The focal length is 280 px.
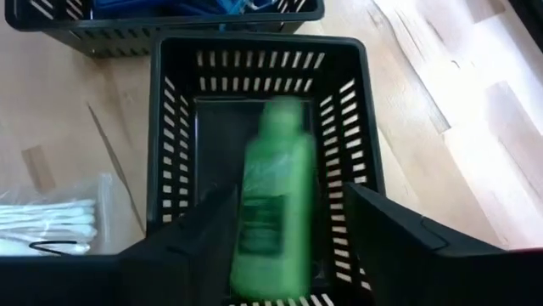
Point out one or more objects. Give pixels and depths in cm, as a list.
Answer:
- green bottle (273, 204): 13.8 cm
- black basket (259, 59): 15.4 cm

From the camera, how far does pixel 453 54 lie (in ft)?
0.753

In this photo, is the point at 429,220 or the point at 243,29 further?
the point at 243,29

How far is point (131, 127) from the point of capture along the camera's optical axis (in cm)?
17.6

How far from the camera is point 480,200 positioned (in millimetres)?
205

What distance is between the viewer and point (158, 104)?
124 mm

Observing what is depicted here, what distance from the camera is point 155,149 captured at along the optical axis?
0.120 meters

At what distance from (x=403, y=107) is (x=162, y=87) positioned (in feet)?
0.570

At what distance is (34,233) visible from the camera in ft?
0.454

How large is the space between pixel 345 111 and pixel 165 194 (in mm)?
110

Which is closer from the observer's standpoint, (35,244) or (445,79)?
(35,244)

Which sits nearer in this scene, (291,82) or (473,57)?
(291,82)

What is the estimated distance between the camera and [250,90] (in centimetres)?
18.1

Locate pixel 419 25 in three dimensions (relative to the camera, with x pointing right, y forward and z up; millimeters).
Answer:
(126, 230, 105)

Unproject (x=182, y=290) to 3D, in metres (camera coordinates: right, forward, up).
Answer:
(-0.017, 0.054, -0.028)

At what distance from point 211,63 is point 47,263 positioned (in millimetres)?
135

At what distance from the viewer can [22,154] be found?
6.42 inches

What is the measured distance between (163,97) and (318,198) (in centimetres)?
11.3
